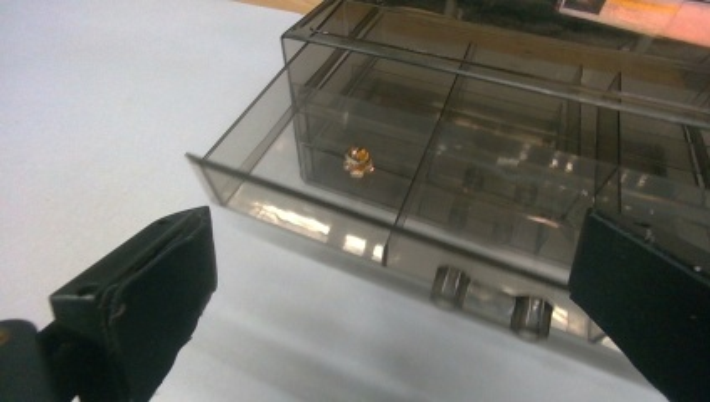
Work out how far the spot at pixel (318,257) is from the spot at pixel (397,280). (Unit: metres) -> approximately 0.048 m
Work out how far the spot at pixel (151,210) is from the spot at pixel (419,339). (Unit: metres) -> approximately 0.186 m
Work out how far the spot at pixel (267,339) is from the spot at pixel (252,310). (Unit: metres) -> approximately 0.018 m
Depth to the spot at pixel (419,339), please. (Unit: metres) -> approximately 0.186 m
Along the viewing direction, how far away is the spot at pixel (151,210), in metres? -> approximately 0.237 m
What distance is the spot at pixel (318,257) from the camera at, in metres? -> approximately 0.216 m
